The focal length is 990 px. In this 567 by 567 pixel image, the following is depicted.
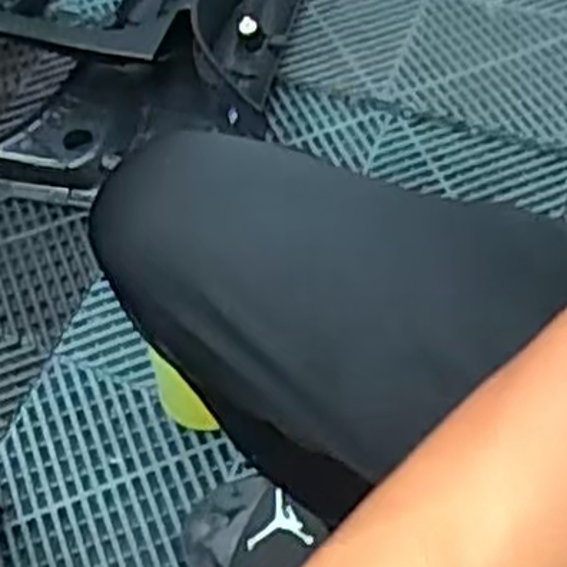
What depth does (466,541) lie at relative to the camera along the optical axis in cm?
26.3

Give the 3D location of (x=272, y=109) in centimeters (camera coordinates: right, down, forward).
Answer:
(-1.2, -19.0, 107.0)

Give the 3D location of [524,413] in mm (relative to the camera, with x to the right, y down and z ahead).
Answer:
(71, 38, 297)

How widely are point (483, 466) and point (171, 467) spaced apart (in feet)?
1.964

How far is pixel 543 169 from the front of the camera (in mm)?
1019

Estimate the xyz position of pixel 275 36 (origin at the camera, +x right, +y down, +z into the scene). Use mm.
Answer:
(-9, -268, 1058)

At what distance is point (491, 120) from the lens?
3.442 ft

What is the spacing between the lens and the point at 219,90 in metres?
0.978

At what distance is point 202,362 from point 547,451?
251 mm

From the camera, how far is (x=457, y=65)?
109.4 cm

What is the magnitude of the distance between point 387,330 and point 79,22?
2.528ft

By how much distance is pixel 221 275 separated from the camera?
1.597 ft

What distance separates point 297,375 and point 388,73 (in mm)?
669

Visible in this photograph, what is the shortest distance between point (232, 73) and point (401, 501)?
0.837m

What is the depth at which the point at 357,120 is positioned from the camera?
3.457 ft

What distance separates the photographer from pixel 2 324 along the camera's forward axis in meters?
0.926

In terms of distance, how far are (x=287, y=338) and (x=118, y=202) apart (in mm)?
107

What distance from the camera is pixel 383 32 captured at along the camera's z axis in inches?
43.90
